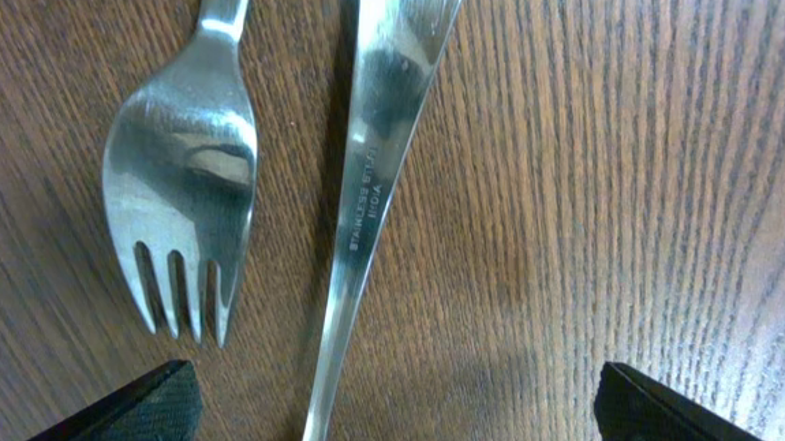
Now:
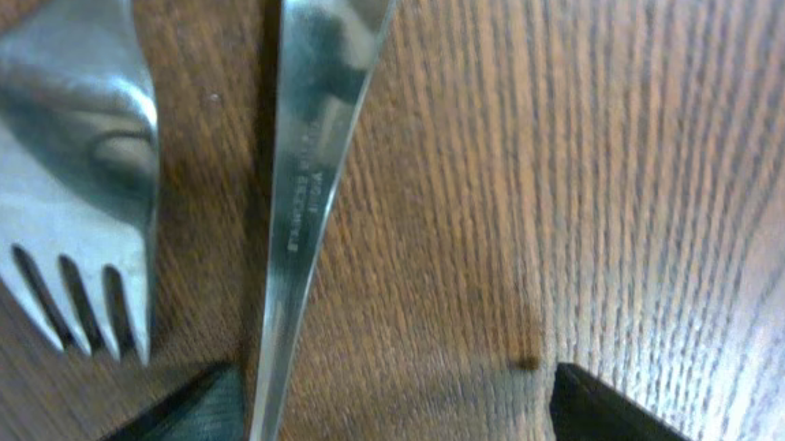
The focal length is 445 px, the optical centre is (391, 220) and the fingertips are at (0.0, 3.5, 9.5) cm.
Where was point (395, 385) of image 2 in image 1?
[432, 370]
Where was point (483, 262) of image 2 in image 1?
[511, 262]
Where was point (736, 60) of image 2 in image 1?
[730, 92]
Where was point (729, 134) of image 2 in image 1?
[727, 154]
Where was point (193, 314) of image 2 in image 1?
[262, 304]
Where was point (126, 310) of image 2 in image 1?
[215, 298]
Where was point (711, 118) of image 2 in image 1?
[710, 140]
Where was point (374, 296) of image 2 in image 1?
[417, 291]
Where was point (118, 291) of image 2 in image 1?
[211, 282]
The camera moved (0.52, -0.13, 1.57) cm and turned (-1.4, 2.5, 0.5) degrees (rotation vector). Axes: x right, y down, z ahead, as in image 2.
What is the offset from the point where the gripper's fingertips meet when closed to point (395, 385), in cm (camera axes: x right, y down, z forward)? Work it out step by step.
Match in image 1: (432, 370)
Lens distortion: small
Without the rotation = (432, 370) rotated by (1.4, -2.5, -0.5) degrees = (413, 357)
Disparity in y = 357 - 385 = -28 px
Pixels from centre = 357 - 220 = 137 px
Depth = (focal length * move down - pixels from centre * move ahead) / disparity = (445 * (-0.13) - 137 * 1.57) / (-28) = (-57.85 - 215.09) / (-28) = -272.94 / (-28) = 9.7 cm
Right of the camera = (x - centre x) * depth / focal length = (395 - 391) * 9.7 / 445 = 0.1 cm
Down from the camera = (y - centre y) * depth / focal length = (385 - 220) * 9.7 / 445 = 3.6 cm
Offset = (right, down, depth) - fingertips = (0.1, 3.6, 9.7) - (0.0, 3.5, 9.5) = (0.1, 0.1, 0.2) cm
Between the fingers? yes
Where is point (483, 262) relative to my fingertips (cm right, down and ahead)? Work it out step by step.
Match in image 1: (511, 262)
Lens distortion: small, but there's too little parallax to triangulate reliably
Depth by eye: about 8.9 cm
Right of the camera = (x - centre x) * depth / focal length = (483 - 391) * 8.9 / 445 = 1.8 cm
Down from the camera = (y - centre y) * depth / focal length = (262 - 220) * 8.9 / 445 = 0.8 cm
Offset = (right, down, depth) - fingertips = (1.8, 0.8, 8.9) - (0.0, 3.5, 9.5) = (1.8, -2.7, -0.6) cm
Between the fingers? no
